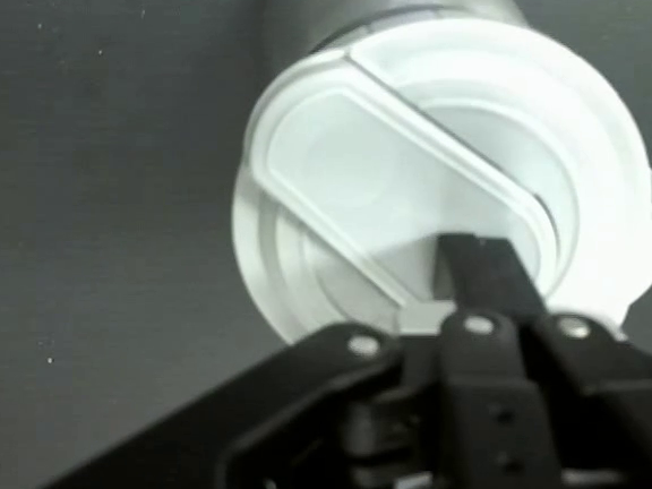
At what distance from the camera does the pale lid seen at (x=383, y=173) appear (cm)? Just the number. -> 16.9
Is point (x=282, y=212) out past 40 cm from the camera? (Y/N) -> N
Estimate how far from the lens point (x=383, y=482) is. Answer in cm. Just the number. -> 12.6
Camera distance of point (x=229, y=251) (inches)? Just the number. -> 17.6
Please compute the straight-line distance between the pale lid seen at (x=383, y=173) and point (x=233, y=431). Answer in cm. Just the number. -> 8.1
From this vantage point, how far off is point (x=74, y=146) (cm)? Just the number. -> 42.0
